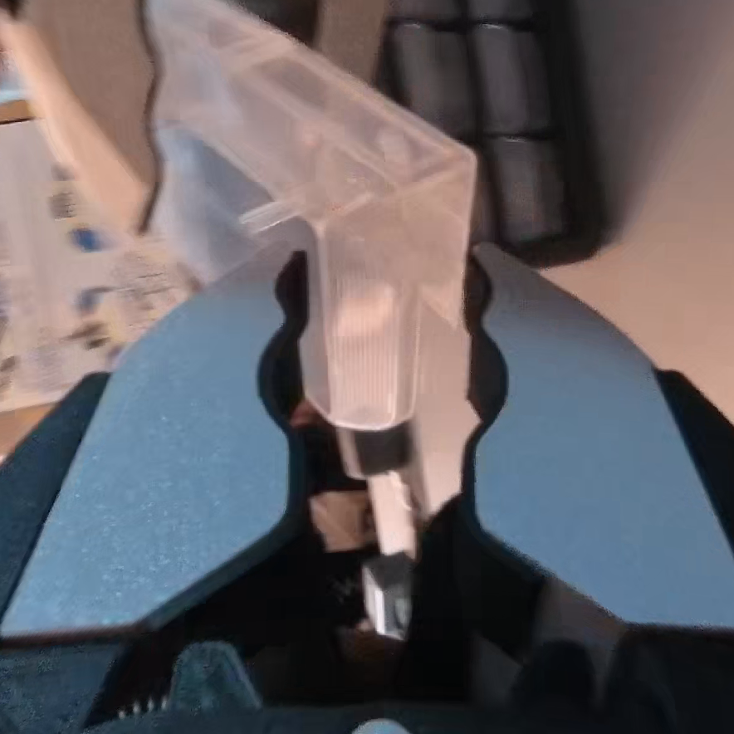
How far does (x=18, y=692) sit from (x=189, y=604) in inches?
0.59

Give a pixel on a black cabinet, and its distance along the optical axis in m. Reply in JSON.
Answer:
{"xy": [489, 23], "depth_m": 0.338}

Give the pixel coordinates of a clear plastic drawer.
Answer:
[316,144]

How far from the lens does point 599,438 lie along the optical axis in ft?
0.271

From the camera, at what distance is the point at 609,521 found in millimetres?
73

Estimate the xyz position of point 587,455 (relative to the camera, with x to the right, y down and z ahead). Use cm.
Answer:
(2.7, 1.0, 8.0)

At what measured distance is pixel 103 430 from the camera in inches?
3.41

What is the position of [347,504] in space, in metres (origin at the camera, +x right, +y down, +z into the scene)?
(-0.048, 0.408, 2.145)

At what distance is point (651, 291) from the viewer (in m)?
0.344

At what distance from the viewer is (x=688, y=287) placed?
320 mm

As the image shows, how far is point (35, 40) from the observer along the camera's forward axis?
12.1cm

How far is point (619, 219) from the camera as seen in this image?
35.2 cm

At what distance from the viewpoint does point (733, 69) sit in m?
0.267
